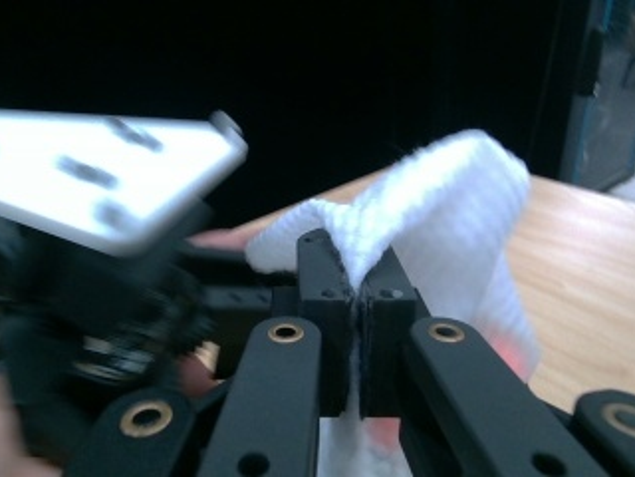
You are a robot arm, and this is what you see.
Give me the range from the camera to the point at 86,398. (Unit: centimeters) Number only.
11.4

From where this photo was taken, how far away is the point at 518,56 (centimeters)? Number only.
124.9

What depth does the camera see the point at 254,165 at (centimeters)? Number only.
123.0

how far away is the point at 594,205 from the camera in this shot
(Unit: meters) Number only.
0.475

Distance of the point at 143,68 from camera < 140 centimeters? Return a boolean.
true

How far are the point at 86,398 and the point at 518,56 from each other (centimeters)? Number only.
142.0

